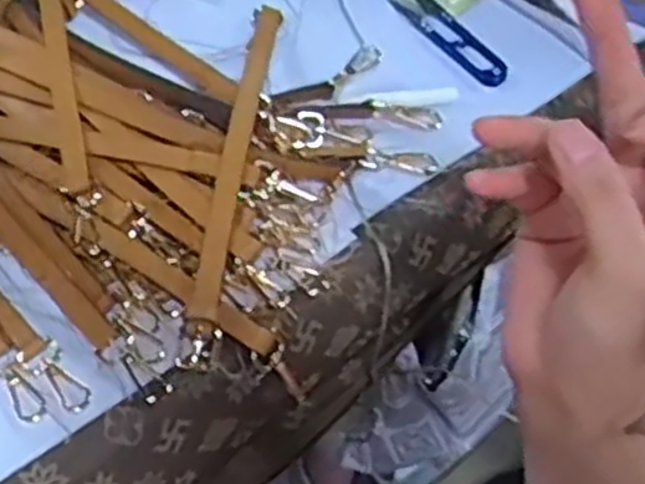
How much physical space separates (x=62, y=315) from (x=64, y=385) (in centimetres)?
4.0

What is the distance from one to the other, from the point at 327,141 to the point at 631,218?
0.917 feet

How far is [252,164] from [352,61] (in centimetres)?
14.2

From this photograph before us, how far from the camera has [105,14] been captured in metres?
0.627

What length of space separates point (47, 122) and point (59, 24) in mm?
79

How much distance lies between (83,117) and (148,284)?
0.392 feet

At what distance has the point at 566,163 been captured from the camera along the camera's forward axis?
327 mm

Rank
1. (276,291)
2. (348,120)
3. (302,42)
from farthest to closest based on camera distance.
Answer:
(302,42) > (348,120) > (276,291)

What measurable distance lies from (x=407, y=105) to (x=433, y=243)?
96mm

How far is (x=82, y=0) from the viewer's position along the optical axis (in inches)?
24.83

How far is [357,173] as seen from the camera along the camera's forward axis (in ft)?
1.830

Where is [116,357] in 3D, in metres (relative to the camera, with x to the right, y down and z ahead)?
(-0.108, 0.061, 0.464)

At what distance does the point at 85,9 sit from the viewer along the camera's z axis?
2.088 ft

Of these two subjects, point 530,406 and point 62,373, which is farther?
point 62,373

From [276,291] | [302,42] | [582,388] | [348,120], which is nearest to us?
[582,388]

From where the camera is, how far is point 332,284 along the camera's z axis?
51.0 cm

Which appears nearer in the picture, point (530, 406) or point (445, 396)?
point (530, 406)

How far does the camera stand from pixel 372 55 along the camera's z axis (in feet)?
2.022

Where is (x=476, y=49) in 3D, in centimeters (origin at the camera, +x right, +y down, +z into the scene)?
(10.4, -13.2, 63.1)

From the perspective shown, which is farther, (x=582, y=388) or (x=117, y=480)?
(x=117, y=480)

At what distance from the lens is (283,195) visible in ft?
1.736

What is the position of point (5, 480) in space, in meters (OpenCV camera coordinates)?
(-0.155, 0.118, 0.429)

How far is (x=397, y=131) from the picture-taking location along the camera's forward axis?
57.9 cm
